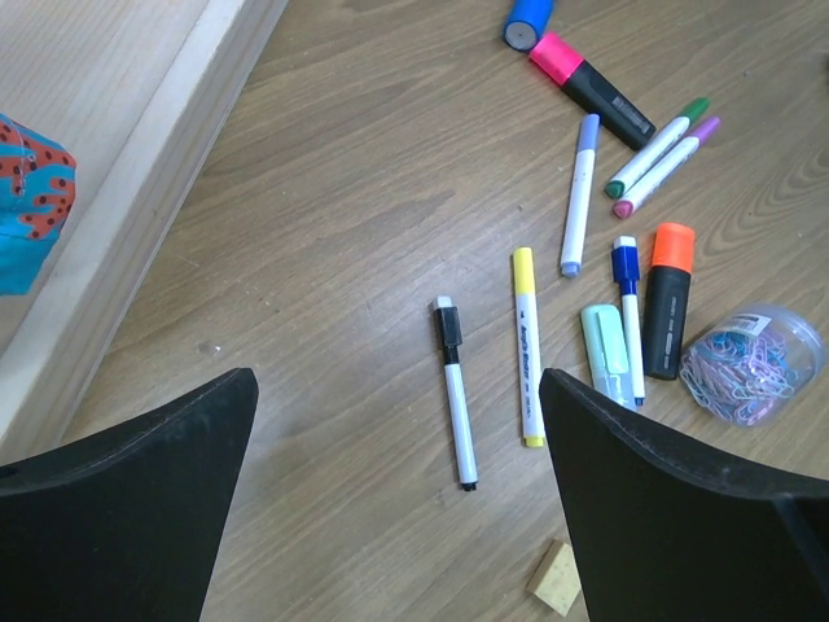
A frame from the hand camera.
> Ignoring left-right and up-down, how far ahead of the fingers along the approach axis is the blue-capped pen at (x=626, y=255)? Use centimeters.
16.3
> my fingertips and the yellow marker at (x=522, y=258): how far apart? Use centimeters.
19.4
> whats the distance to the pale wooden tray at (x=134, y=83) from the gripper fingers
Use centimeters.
27.0
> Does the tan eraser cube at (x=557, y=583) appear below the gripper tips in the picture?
yes
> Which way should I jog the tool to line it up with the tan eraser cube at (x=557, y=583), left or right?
right
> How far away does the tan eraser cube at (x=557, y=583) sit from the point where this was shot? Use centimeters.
27.4
